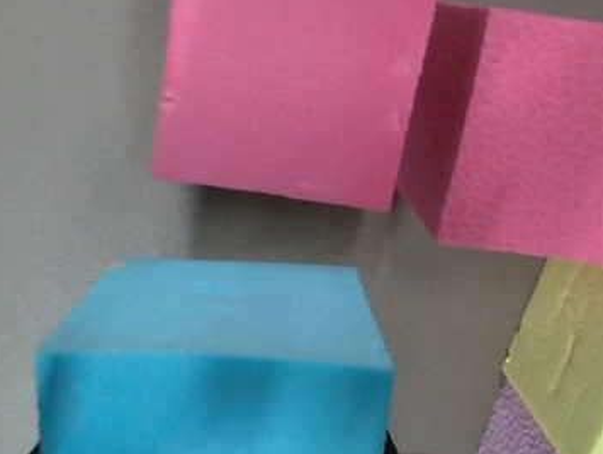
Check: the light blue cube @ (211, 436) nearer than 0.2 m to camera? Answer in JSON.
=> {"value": true}
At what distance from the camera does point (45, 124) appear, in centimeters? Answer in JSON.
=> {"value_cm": 20.4}
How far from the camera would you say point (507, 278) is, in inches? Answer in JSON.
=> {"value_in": 9.4}
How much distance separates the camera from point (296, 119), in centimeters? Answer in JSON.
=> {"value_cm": 14.6}
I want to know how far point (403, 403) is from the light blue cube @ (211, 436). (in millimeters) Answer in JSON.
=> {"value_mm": 158}
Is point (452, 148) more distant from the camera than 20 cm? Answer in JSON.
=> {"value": false}
